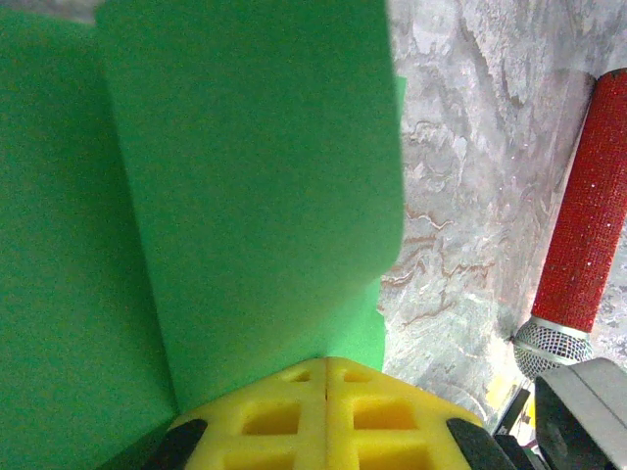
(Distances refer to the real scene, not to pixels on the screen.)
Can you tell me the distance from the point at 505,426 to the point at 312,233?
39.1 centimetres

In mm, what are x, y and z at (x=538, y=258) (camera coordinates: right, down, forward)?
(164, 17, 284)

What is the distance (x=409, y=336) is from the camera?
0.14m

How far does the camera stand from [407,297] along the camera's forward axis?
12.6cm

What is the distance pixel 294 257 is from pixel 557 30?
18.6cm

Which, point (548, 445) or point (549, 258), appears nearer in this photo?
point (548, 445)

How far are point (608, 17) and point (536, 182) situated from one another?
0.472 feet

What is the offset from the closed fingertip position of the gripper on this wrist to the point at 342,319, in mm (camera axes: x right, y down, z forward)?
(5, -14, 1)

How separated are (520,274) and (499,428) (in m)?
0.19

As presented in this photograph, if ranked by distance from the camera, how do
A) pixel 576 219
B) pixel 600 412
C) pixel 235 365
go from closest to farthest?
pixel 235 365 → pixel 600 412 → pixel 576 219

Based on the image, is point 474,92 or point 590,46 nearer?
point 474,92

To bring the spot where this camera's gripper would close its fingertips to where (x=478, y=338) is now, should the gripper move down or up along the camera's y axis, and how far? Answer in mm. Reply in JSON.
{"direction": "down", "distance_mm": 22}

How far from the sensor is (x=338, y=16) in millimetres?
71

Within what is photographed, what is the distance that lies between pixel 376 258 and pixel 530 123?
13.3 centimetres

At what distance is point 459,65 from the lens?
113mm

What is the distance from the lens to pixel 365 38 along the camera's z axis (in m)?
0.08

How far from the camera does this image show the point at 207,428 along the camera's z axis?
6.1 centimetres

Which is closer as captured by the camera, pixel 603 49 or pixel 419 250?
pixel 419 250

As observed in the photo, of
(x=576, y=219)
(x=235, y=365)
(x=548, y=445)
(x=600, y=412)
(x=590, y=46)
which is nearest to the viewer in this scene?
(x=235, y=365)

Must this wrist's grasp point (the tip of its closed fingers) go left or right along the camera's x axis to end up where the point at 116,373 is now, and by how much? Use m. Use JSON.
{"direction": "left", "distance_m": 0.031}

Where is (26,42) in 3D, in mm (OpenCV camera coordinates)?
(-30, -20, 40)

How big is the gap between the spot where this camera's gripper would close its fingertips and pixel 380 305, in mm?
30

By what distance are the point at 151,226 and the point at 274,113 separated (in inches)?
1.10

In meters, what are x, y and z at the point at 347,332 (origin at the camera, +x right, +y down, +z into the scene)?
(0.007, 0.025, 0.098)

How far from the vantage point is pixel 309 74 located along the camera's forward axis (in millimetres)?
69

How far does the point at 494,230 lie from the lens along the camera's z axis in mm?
181

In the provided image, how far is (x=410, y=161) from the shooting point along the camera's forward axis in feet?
0.34
